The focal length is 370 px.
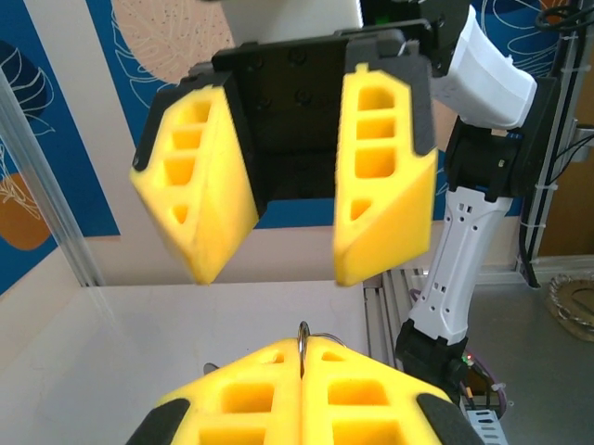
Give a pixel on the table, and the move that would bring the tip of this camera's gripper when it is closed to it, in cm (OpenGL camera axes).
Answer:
(139, 343), offset (-31.8, -20.9, -63.3)

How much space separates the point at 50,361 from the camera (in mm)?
712

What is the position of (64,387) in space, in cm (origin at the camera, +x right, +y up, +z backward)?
(-42.2, -30.1, -65.3)

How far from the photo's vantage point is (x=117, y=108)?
27.89 inches

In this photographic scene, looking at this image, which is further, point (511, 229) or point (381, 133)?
point (511, 229)

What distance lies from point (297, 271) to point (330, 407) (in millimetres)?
801

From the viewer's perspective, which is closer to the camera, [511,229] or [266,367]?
[266,367]

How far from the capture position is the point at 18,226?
75.0 centimetres

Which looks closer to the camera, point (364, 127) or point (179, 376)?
point (364, 127)

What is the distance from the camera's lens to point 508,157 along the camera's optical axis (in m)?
0.378

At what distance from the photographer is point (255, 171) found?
0.153 metres

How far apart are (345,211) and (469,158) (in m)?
0.362

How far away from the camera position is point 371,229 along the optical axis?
0.284 ft

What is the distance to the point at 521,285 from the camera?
2.439ft

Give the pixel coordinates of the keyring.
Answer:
(303, 330)

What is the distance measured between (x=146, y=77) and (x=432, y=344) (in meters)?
0.657

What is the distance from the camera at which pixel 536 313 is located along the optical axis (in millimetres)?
674

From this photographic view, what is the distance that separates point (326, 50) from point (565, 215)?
809 millimetres

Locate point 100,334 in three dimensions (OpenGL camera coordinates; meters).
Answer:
(-0.415, -0.237, -0.763)
